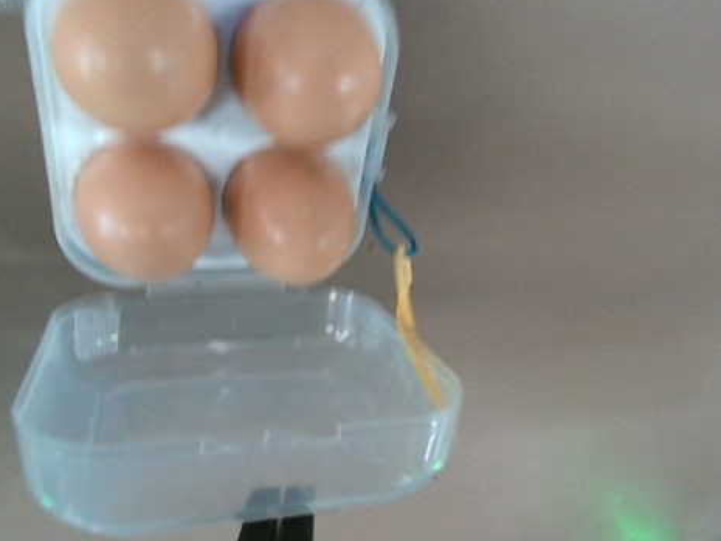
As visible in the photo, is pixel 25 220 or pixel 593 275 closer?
pixel 25 220

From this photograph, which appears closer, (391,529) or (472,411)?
(472,411)

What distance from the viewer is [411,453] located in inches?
7.39

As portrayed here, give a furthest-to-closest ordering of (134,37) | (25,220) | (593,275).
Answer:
(593,275), (25,220), (134,37)

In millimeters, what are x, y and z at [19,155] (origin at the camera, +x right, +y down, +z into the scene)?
(-115, -39, 197)

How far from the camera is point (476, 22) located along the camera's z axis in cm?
22.1

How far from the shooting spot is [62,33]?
15.0 cm

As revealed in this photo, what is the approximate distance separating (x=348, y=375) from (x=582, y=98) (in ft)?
0.483

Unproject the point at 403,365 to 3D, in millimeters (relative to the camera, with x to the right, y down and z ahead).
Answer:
(16, 35, 224)

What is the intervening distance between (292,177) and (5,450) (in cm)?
19.8

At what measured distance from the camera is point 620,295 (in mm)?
332

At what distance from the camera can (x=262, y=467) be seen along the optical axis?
0.160 meters

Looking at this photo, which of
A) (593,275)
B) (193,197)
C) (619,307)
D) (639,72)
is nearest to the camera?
(193,197)

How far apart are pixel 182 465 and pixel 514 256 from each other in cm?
19.3

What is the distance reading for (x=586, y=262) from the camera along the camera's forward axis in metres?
0.309

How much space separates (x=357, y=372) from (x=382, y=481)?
5.8cm

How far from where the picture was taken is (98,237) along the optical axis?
0.572 feet

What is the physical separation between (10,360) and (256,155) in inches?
5.67

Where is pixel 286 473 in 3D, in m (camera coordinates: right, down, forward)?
(-0.021, 0.056, 0.162)

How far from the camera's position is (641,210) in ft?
0.982

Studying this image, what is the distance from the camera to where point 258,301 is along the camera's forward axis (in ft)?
0.790

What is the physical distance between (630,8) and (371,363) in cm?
16.6
